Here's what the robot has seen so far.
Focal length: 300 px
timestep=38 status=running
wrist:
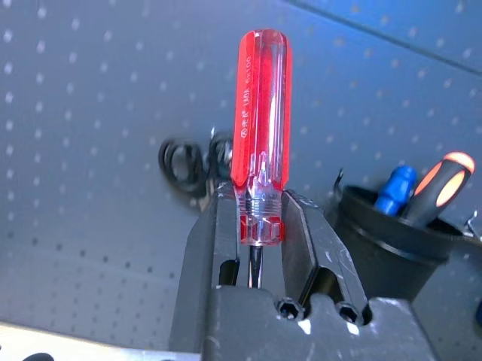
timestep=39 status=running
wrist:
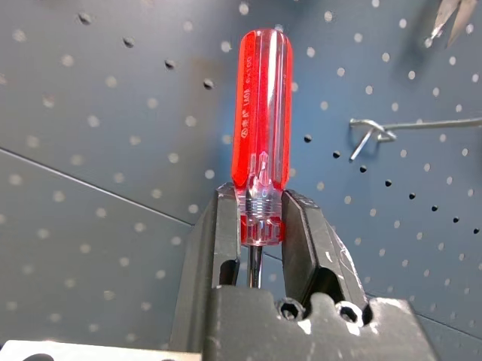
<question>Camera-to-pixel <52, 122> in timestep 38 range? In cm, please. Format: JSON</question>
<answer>{"estimate_cm": 24.9}</answer>
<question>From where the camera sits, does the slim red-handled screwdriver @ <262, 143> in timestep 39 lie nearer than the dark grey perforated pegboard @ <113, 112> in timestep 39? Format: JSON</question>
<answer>{"estimate": true}</answer>
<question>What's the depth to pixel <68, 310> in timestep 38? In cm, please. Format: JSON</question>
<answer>{"estimate_cm": 33.8}</answer>
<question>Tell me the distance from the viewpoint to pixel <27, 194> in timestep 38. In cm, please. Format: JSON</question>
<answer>{"estimate_cm": 27.8}</answer>
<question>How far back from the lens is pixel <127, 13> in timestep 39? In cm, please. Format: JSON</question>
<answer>{"estimate_cm": 16.8}</answer>
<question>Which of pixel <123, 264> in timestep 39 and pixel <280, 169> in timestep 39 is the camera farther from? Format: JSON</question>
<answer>{"estimate": "pixel <123, 264> in timestep 39"}</answer>
